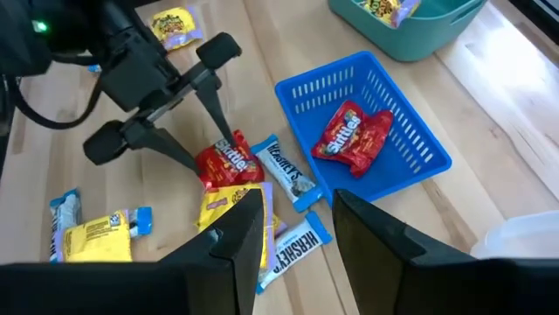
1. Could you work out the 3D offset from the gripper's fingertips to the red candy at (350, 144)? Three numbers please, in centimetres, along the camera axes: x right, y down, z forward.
[6.9, -3.0, 20.0]
